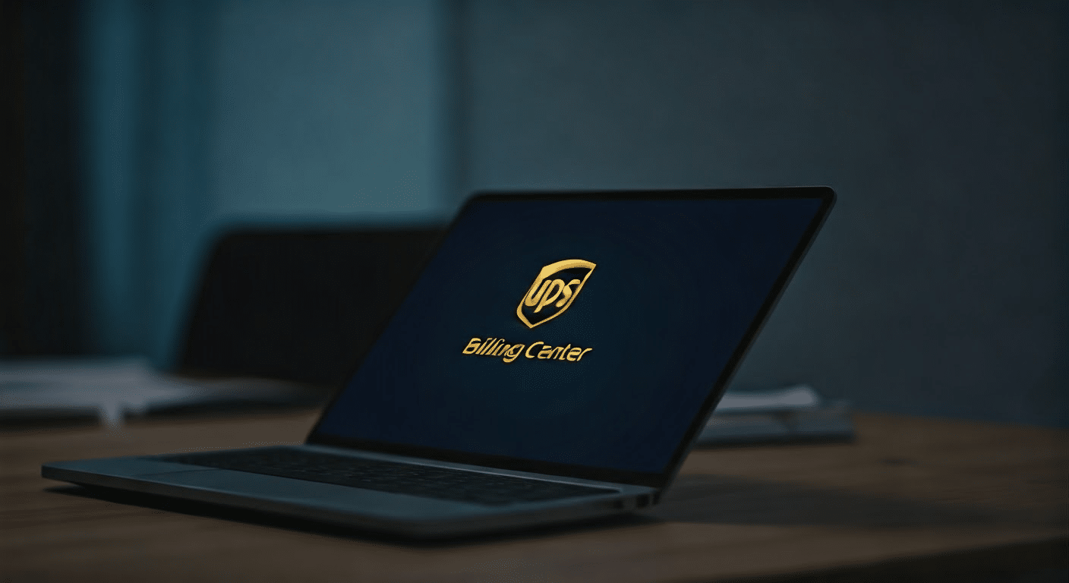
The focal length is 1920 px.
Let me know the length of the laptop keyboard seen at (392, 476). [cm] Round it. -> 24
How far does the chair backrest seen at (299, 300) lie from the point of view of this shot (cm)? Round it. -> 240
